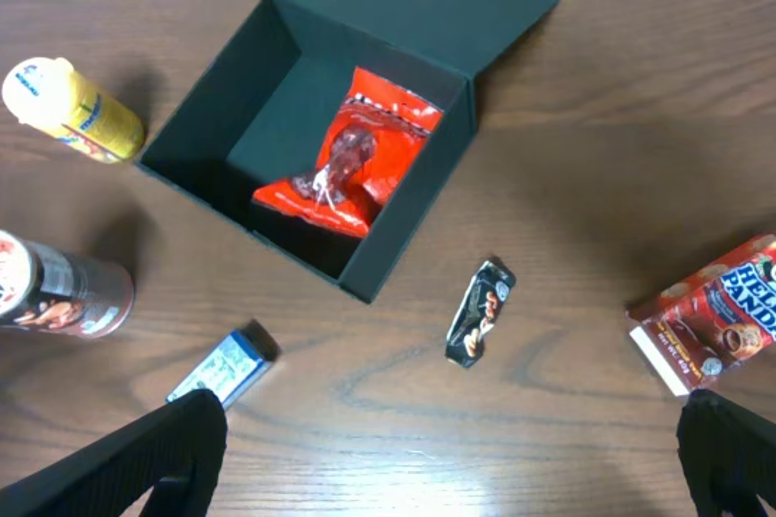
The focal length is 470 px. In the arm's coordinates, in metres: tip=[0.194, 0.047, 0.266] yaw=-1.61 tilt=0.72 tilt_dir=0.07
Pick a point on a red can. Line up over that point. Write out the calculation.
Red can: pixel (62, 292)
Going straight down, the gripper lands at: (486, 403)
Offset right in the image ≈ -0.304 m
Offset up in the image ≈ 0.076 m
Image right, in the arm's axes = (cos(yaw), sin(yaw)) = (cos(-1.61), sin(-1.61)) = (-0.039, -0.999)
Image up, in the arm's axes = (-sin(yaw), cos(yaw)) = (0.999, -0.039)
Move = offset right × image right + offset up × image up = -0.304 × (-0.039, -0.999) + 0.076 × (0.999, -0.039) = (0.088, 0.301) m
Goal = tip + move = (0.194, 0.047) + (0.088, 0.301) = (0.282, 0.348) m
Distance to move = √(0.088² + 0.301²) = 0.314 m
Lined up already (within 0.02 m)? 0.314 ≥ 0.02, so no
